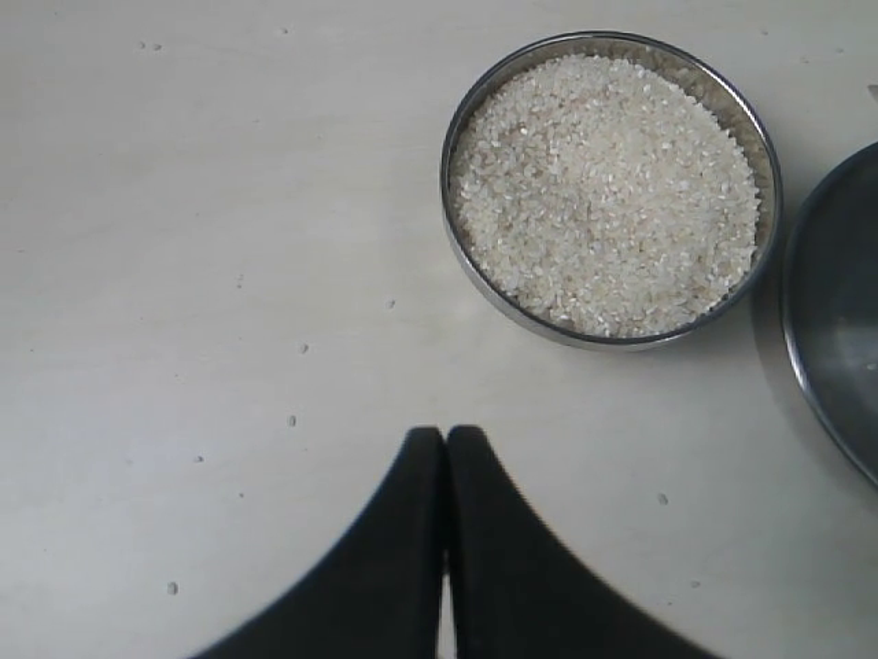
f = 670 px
**Question:** What's the actual width across the bowl @ (x=675, y=65)?
**Answer:** Roughly 13.8 centimeters

